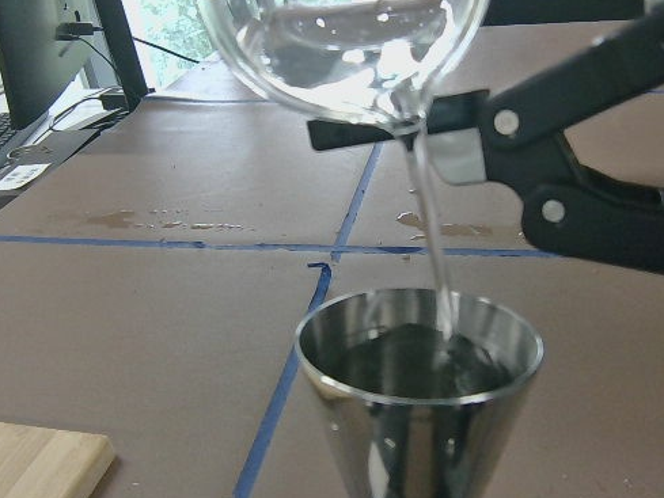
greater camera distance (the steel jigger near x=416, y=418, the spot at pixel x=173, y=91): the spot at pixel x=173, y=91
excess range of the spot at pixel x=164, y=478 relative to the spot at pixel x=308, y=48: 21.2 cm
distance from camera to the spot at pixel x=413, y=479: 17.6 cm
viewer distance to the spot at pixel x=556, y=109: 14.9 cm
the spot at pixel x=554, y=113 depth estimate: 14.9 cm
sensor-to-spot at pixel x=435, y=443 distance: 16.7 cm
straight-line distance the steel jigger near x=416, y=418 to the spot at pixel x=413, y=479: 2.5 cm
